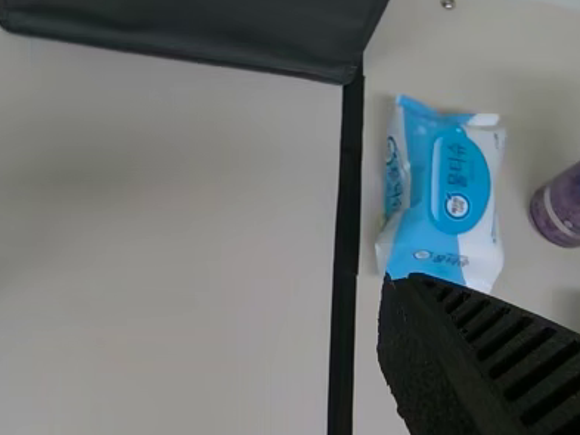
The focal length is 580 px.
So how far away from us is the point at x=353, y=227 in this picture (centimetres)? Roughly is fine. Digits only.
46
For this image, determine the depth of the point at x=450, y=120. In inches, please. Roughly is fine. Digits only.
18
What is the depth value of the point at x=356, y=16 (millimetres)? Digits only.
448
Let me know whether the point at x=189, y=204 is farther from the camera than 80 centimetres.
No
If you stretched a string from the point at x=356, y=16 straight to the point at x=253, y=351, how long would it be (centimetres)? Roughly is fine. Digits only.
26
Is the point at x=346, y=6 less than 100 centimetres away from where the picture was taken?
Yes
